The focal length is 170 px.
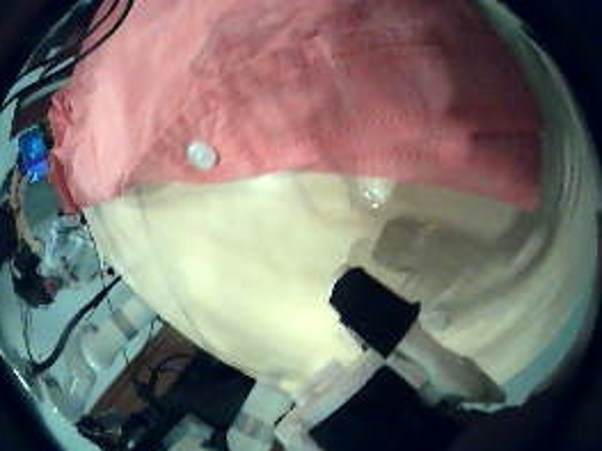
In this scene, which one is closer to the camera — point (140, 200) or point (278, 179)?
point (278, 179)

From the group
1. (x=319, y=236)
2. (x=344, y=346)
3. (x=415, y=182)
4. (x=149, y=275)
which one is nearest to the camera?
(x=415, y=182)

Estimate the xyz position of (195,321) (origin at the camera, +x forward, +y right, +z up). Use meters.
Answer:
(0.206, -0.155, -0.142)

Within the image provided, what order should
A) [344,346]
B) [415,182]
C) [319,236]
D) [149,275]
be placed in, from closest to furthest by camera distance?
[415,182], [319,236], [344,346], [149,275]

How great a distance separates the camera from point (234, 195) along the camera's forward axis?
0.084 metres

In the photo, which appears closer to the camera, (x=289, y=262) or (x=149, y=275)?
(x=289, y=262)

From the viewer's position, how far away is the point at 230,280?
0.120 m

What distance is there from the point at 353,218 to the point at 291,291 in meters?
0.061

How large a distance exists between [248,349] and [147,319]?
17.51 inches

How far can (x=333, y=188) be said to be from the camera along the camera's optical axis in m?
0.068

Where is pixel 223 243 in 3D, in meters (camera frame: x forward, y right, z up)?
(0.103, -0.050, -0.011)

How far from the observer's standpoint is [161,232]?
128mm

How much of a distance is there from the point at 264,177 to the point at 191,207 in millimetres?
61

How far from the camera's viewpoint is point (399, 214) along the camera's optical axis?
64 mm

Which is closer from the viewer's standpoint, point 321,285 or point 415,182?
point 415,182

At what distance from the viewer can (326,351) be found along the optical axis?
0.124 metres

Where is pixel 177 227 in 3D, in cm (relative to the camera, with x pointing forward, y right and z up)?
(11.5, -9.6, -0.1)

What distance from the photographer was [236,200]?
0.280ft

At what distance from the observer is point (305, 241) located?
0.083m

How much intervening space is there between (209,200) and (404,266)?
0.108 meters

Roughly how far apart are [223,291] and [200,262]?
1.26 inches

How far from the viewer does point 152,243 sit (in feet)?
0.479

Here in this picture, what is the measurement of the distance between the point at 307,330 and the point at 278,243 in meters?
0.077
